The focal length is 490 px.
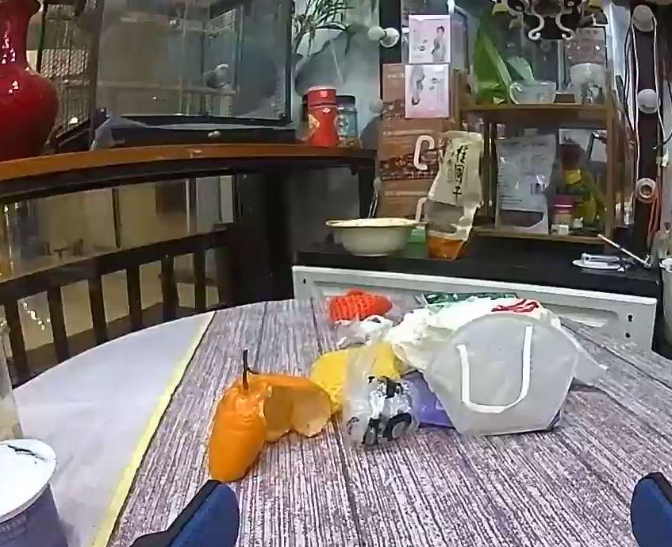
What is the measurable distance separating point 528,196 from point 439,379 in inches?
32.09

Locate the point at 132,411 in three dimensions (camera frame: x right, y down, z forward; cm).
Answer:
(-20.4, 12.5, 43.7)

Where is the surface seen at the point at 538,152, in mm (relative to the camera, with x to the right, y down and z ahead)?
(437, -283, 1001)

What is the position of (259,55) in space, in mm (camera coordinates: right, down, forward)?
(-247, -638, 1322)

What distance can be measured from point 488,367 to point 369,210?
1115 mm

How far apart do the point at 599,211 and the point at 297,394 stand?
934mm

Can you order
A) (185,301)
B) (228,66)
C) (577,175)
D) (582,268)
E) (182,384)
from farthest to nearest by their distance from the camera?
(185,301)
(228,66)
(577,175)
(582,268)
(182,384)

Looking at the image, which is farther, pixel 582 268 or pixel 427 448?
pixel 582 268

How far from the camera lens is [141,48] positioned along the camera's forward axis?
1.01m

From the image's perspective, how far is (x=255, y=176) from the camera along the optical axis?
164.8 cm

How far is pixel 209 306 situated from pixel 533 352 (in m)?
1.56

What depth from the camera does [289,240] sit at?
169.9 cm

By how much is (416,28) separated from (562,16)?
0.39m

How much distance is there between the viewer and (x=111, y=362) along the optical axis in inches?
22.78

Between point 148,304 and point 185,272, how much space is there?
0.587 feet

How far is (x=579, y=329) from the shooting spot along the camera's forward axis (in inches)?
23.01

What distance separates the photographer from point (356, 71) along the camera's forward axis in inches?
57.22

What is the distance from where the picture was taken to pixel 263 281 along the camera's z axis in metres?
1.68

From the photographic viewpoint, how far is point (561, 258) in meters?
0.91

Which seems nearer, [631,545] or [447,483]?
[631,545]

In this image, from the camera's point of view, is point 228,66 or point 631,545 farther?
point 228,66

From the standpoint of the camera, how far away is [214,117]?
1093 mm

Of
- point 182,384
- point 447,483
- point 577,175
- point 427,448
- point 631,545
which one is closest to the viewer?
point 631,545
